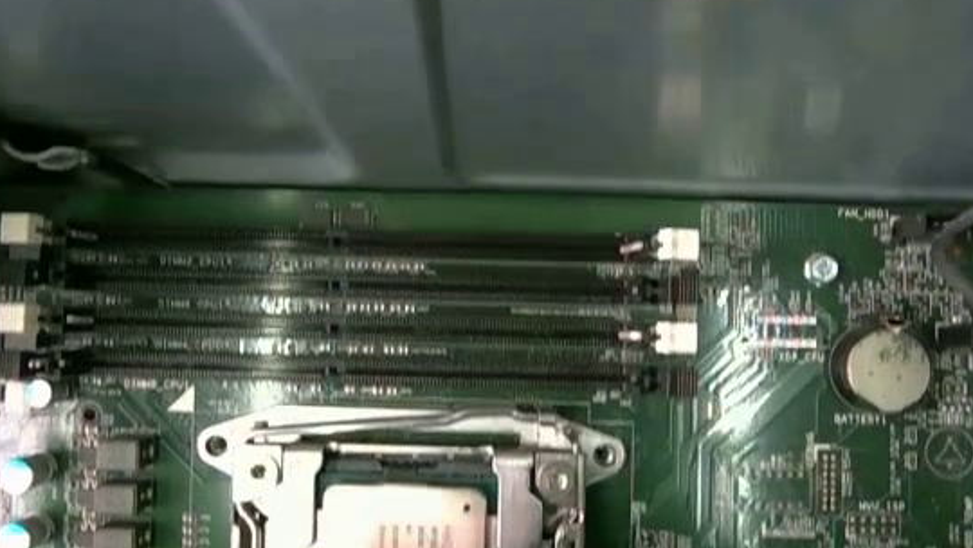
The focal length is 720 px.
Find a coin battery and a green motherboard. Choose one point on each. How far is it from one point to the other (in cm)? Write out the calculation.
Coin battery: pixel (880, 370), depth ≈ 16.7 cm
Green motherboard: pixel (757, 453), depth ≈ 17.2 cm
Offset in the image plane ≈ 3.4 cm
Depth offset = 17.2 − 16.7 = 0.5 cm
Straight-line distance = √(offset in the image plane² + depth offset²) = √(3.4² + 0.5²) = 3.4 cm
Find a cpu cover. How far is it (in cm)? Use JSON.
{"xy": [265, 478], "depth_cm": 16.7}
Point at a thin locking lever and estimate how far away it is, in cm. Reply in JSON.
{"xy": [381, 426], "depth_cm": 17.1}
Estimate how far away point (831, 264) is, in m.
0.17
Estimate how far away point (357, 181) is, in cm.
17.2
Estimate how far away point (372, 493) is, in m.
0.16
